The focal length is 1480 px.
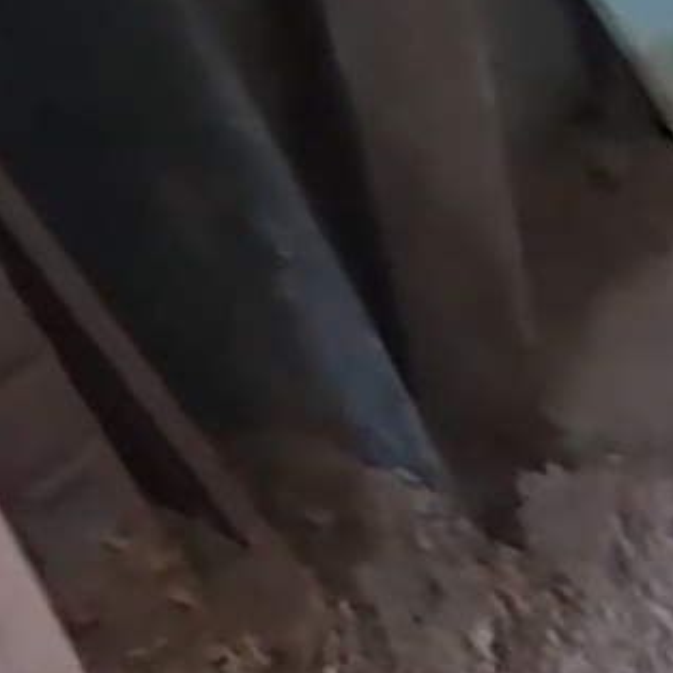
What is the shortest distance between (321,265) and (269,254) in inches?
1.81

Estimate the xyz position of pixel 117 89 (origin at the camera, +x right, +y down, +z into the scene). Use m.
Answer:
(-0.177, -0.199, 1.189)

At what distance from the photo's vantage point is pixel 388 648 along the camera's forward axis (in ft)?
4.107

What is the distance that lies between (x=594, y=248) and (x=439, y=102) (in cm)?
29.0

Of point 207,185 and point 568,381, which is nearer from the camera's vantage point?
point 207,185

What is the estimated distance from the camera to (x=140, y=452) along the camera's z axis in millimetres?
1178

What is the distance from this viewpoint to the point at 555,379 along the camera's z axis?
1.596m

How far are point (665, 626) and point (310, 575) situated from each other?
0.356m

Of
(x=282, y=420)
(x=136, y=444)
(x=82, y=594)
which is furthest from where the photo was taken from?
(x=282, y=420)

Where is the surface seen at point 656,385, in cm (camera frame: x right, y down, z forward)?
(34.7, 5.4, 161.9)

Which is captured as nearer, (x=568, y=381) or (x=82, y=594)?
(x=82, y=594)

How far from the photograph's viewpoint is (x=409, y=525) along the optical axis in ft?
4.316

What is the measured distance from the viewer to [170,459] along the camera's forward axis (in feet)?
3.898

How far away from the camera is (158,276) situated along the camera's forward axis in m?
1.261

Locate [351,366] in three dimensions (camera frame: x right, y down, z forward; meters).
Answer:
(0.013, 0.027, 1.303)

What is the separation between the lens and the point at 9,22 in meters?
1.155

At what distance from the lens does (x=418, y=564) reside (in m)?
1.296

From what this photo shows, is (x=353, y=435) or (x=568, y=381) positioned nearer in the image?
(x=353, y=435)

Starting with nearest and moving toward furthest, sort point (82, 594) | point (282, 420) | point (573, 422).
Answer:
1. point (82, 594)
2. point (282, 420)
3. point (573, 422)

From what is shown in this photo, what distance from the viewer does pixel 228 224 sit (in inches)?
48.89

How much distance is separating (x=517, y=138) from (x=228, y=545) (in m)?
0.663

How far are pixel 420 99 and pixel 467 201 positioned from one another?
0.123 metres

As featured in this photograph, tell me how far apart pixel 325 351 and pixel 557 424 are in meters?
0.357
